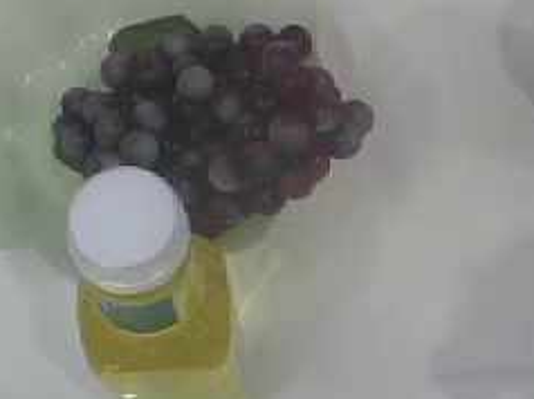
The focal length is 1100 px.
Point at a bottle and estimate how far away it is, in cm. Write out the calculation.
Location: (155, 297)
Endpoints: (79, 319), (233, 299)
Size in the image = sqrt((233 - 79)^2 + (319 - 299)^2) = 155 px
True size: about 6.0 cm
Distance from the camera = focal length * true size / size in the image = 1100 * 6.0 / 155 = 42.6 cm
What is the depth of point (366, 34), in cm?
62.6
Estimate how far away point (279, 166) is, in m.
0.497
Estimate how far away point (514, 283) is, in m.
0.553
